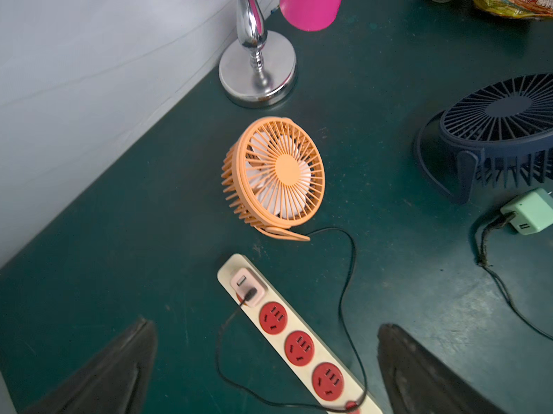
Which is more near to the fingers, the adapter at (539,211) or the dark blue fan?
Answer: dark blue fan
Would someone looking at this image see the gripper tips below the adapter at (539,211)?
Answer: yes
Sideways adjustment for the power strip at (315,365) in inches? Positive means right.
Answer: 2.3
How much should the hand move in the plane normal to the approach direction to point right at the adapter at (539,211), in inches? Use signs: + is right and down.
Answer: [13.1, 2.0]
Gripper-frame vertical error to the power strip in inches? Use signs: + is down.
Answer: 7.9
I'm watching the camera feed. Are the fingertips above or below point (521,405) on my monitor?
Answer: above
